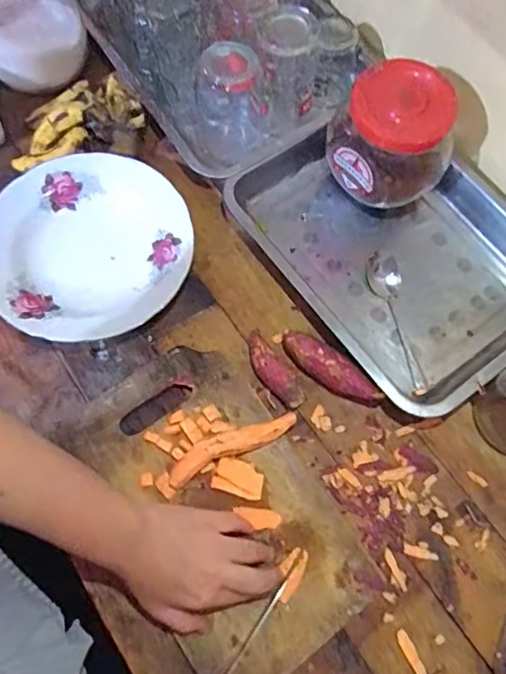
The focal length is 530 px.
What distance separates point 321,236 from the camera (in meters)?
0.621

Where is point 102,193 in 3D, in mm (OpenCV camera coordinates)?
(-175, -169, 613)

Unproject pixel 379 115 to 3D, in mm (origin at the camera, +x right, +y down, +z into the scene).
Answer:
(128, -225, 526)

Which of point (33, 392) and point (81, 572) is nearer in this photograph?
point (81, 572)

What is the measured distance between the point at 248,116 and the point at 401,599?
547 mm

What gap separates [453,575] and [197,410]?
0.285 m

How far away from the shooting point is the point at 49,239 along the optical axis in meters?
0.591

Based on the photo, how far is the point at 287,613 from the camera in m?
0.492

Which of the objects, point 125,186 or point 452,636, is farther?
point 125,186

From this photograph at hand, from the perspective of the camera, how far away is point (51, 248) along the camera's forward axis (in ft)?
1.939

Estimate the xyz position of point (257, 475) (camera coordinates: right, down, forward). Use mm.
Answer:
(4, 131, 520)

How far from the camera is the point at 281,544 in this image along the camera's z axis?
1.672 feet

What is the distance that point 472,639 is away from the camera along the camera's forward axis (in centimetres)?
49.5

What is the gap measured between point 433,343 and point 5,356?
0.454 meters

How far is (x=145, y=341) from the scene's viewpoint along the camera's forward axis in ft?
1.900

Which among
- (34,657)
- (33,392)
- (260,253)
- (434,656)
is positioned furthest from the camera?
(260,253)

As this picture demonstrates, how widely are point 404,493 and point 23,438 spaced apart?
35.8 cm

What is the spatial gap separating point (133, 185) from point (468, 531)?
51.0 cm

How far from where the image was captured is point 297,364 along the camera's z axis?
55.0cm

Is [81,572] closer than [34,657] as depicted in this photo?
No

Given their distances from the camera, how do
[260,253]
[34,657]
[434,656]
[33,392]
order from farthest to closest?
[260,253]
[33,392]
[434,656]
[34,657]

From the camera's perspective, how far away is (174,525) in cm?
43.2

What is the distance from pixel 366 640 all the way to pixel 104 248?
471 mm
